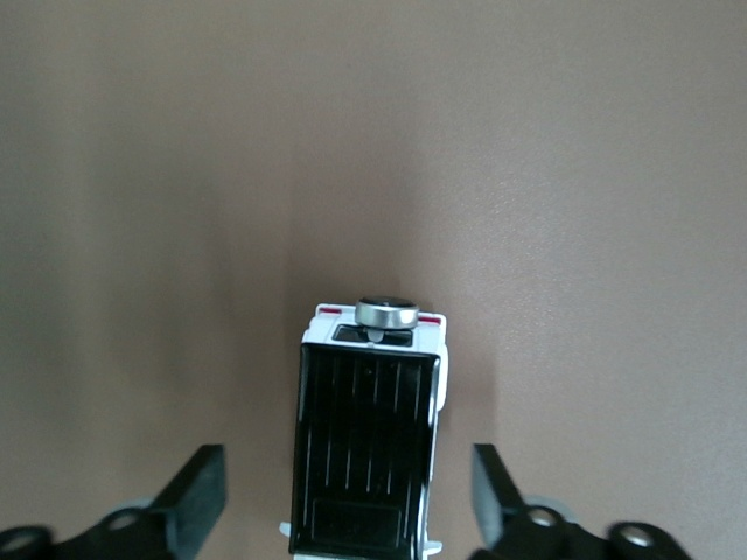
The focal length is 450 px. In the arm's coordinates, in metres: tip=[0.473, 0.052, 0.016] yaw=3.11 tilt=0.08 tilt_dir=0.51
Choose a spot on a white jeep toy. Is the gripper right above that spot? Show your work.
White jeep toy: at (367, 450)
Where the gripper would land: (348, 456)
Gap right in the image ≈ 0.009 m
Gap up in the image ≈ 0.017 m
Image right, in the arm's axes = (cos(yaw), sin(yaw)) = (cos(3.11), sin(3.11)) = (-1.000, 0.032)
Image up, in the arm's axes = (-sin(yaw), cos(yaw)) = (-0.032, -1.000)
Move = gap right × image right + gap up × image up = 0.009 × (-1.000, 0.032) + 0.017 × (-0.032, -1.000) = (-0.010, -0.017) m
Target = tip + move = (0.473, 0.052) + (-0.010, -0.017) = (0.463, 0.035) m
Distance to move = √((-0.010)² + (-0.017)²) = 0.01972 m
Lined up (within 0.02 m)? 0.01972 < 0.02, so yes
